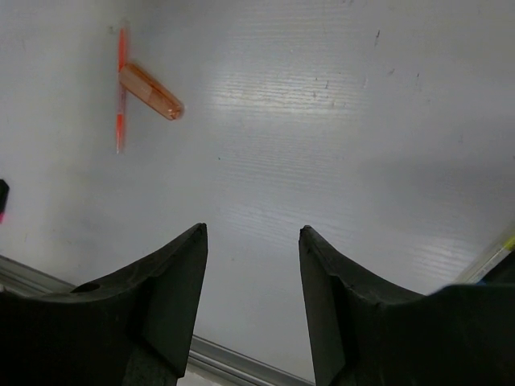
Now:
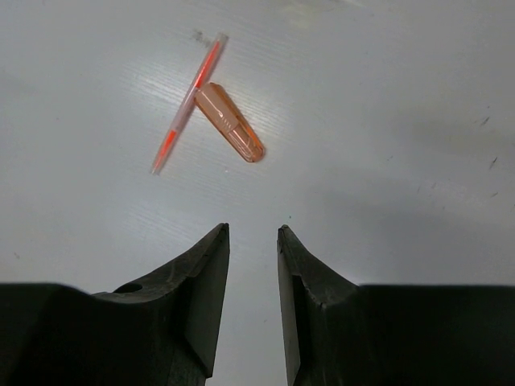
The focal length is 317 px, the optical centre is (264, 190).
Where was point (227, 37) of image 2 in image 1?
[128, 22]
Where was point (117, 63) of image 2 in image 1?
[73, 75]
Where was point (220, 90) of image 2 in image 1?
[134, 68]
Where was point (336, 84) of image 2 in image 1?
[213, 24]
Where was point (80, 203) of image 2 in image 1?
[87, 192]
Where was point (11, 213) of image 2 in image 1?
[56, 212]
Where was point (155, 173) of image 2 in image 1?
[120, 152]
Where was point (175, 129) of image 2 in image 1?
[120, 112]
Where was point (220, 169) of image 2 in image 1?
[158, 134]
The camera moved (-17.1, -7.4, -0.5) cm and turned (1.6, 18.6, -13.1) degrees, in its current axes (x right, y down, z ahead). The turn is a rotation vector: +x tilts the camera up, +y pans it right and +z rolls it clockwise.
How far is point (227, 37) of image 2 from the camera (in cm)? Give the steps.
In image 1: (128, 22)
Lens distortion: small
With the camera's turn undone = (128, 22) rotated by (-1.6, -18.6, 13.1) degrees = (40, -43)
Shift in x = 40 - 227 = -187 px
Pixels from centre = 40 - 264 = -224 px
Depth = (focal length * move right - pixels from centre * move ahead) / shift = (317 * (-17.1) - (-224) * (-0.5)) / (-187) = (-5420.7 - 112) / (-187) = -5532.7 / (-187) = 29.6 cm
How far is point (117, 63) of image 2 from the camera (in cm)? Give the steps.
In image 1: (73, 75)
Lens distortion: small
With the camera's turn undone = (73, 75) rotated by (-1.6, -18.6, 13.1) degrees = (-59, -12)
Shift in x = -59 - 117 = -176 px
Pixels from centre = -59 - 264 = -323 px
Depth = (focal length * move right - pixels from centre * move ahead) / shift = (317 * (-17.1) - (-323) * (-0.5)) / (-176) = (-5420.7 - 161.5) / (-176) = -5582.2 / (-176) = 31.7 cm
